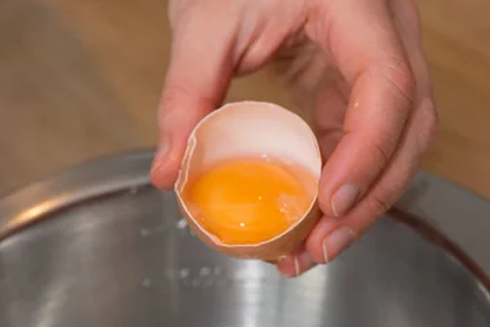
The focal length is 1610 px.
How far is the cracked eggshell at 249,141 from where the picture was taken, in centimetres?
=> It's about 48.9 cm away.
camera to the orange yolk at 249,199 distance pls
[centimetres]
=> Somewhere near 48.1 cm.
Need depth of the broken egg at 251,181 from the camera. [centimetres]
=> 48.5 cm, roughly.
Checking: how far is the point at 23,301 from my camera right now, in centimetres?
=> That's 52.5 cm.
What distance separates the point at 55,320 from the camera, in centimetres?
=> It's roughly 53.4 cm from the lens.
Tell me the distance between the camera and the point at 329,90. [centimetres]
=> Close to 53.8 cm.
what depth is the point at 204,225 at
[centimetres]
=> 47.6 cm.
